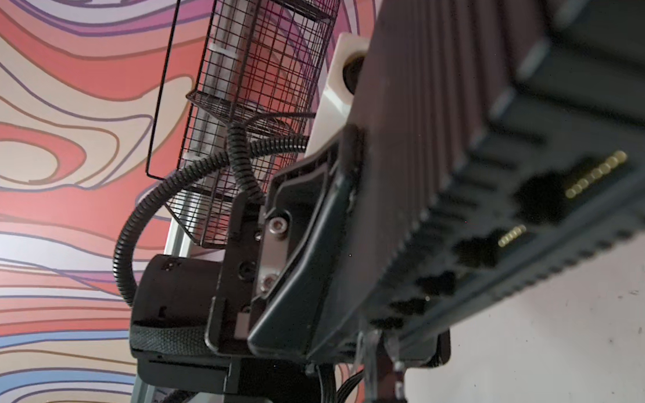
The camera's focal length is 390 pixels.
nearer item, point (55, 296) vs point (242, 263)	Point (242, 263).
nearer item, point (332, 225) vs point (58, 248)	Point (332, 225).
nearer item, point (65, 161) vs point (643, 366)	Point (643, 366).
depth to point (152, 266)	8 inches.
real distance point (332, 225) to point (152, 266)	5 inches.
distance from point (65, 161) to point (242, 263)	19 inches.
